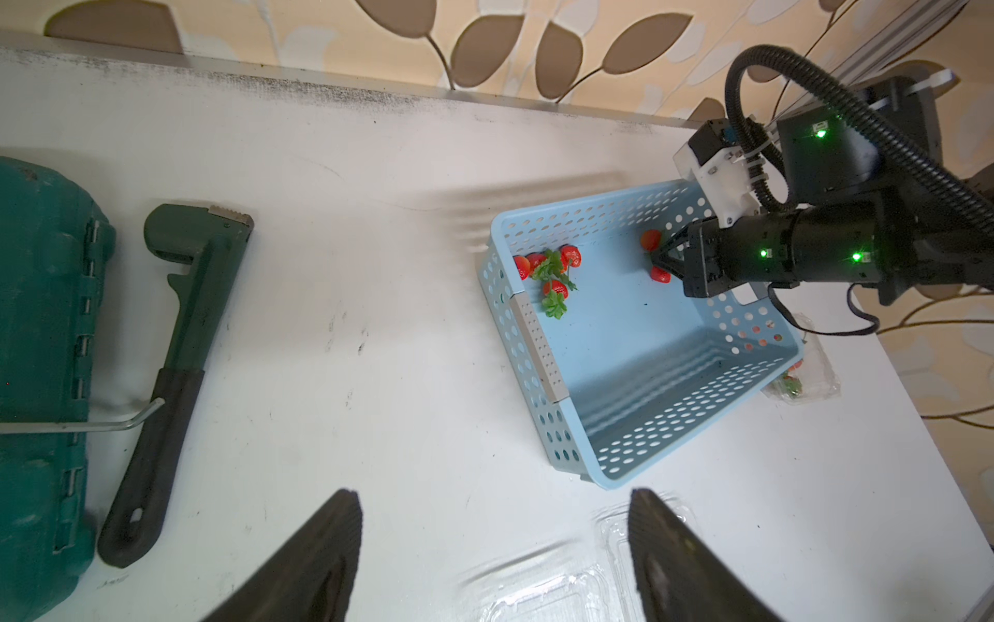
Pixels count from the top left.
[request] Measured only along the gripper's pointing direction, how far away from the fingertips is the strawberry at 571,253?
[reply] 29.3 centimeters
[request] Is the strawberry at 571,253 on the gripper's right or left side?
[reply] right
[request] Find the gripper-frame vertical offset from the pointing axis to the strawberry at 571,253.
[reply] 3.0 centimeters down
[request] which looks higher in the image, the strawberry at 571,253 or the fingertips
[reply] the strawberry at 571,253
